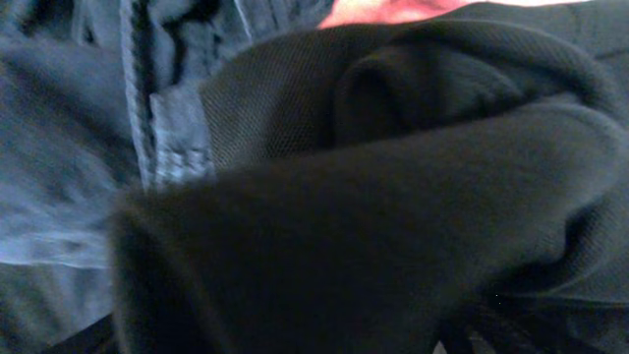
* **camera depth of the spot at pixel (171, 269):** 6.1 centimeters
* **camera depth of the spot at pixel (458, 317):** 7.8 centimeters
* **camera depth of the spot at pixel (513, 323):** 6.5 centimeters
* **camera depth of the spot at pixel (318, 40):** 9.6 centimeters
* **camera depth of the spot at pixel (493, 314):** 7.1 centimeters
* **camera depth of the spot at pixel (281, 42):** 9.3 centimeters
